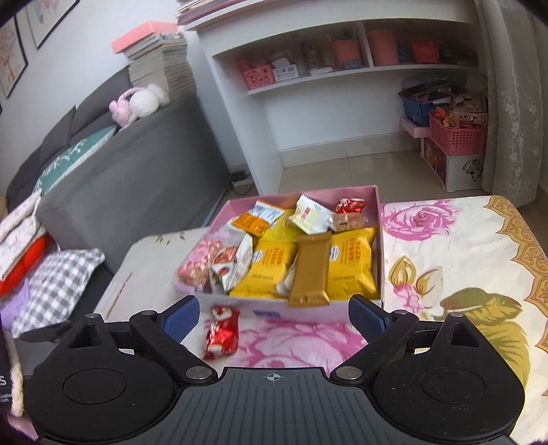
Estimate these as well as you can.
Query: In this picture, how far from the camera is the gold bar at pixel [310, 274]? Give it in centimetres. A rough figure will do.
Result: 26 centimetres
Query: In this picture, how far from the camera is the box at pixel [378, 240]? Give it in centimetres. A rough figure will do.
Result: 28 centimetres
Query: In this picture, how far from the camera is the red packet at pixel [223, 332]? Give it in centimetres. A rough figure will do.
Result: 27 centimetres
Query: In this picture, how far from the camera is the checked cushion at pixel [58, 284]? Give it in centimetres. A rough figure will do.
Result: 39 centimetres
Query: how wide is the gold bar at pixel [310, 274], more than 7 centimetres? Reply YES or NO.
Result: NO
